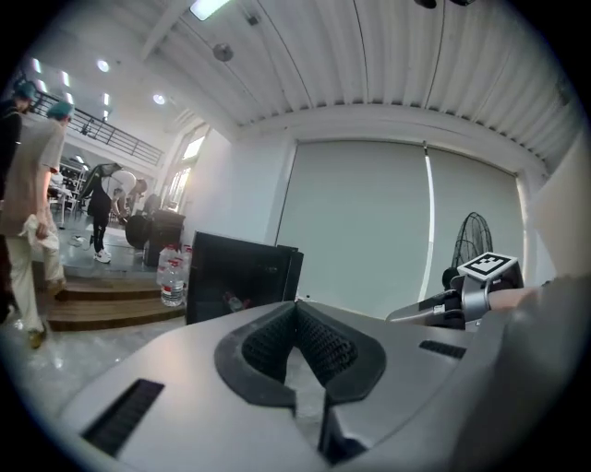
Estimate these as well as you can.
In camera coordinates, the surface at (416, 306) has a depth of 0.5 feet.
Measured from the camera, the surface at (311, 264) is 5.6 feet away.
The distance from the camera to the surface at (298, 171) comes out to 6.6 feet.
The surface at (401, 193) has a depth from the camera of 4.7 feet.
Along the camera's viewing axis, the surface at (300, 128) is 6.3 feet out.
